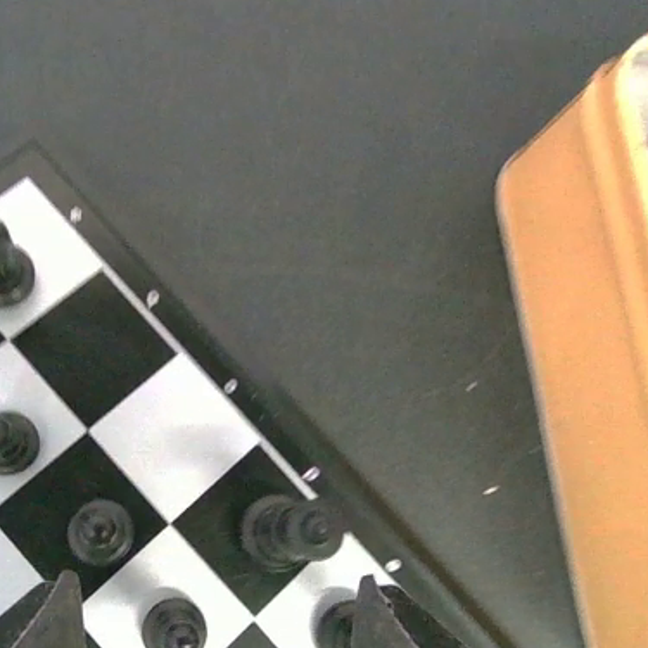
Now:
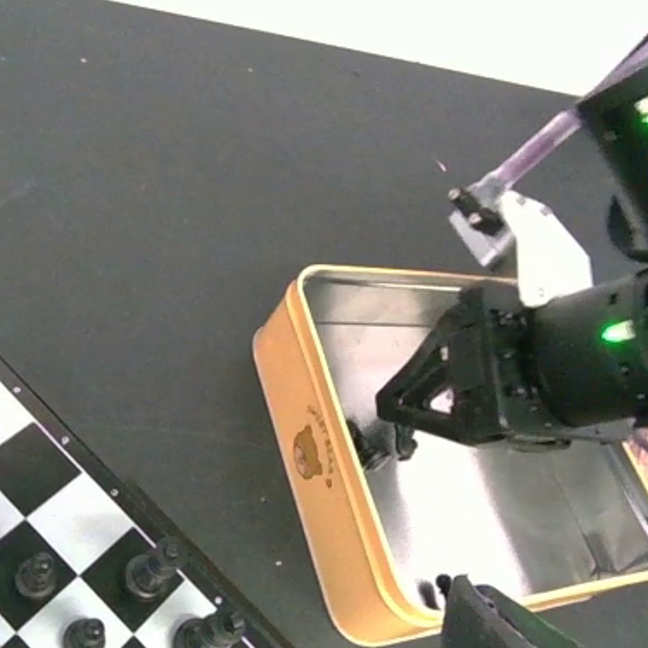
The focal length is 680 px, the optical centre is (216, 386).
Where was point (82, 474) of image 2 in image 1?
[178, 356]
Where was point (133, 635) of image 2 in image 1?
[254, 620]
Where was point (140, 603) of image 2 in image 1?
[268, 573]
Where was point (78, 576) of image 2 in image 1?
[169, 524]
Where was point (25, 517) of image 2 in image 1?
[87, 429]
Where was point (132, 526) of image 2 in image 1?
[257, 442]
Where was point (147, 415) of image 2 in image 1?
[291, 248]
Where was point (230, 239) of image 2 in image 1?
out of view
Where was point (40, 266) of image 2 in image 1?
out of view
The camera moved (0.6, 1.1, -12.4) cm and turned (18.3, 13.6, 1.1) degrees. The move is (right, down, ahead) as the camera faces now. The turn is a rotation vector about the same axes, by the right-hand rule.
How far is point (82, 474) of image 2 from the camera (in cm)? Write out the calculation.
In image 1: (178, 356)
Lens distortion: small
Without the rotation = (178, 356) rotated by (-18.3, -13.6, -1.1) degrees = (6, 585)
Disparity in y = 585 − 474 = 111 px
Pixels from centre = 585 − 386 = 199 px
Depth = (focal length × move down − pixels from centre × move ahead) ÷ disparity = (680 × 1.1 − 199 × (-12.4)) ÷ 111 = (748 − (-2467.6)) ÷ 111 = 3215.6 ÷ 111 = 29.0 cm
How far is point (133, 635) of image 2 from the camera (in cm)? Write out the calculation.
In image 1: (254, 620)
Lens distortion: small
Without the rotation = (254, 620) rotated by (-18.3, -13.6, -1.1) degrees = (89, 912)
Disparity in y = 912 − 635 = 277 px
Pixels from centre = 912 − 386 = 526 px
Depth = (focal length × move down − pixels from centre × move ahead) ÷ disparity = (680 × 1.1 − 526 × (-12.4)) ÷ 277 = (748 − (-6522.4)) ÷ 277 = 7270.4 ÷ 277 = 26.2 cm
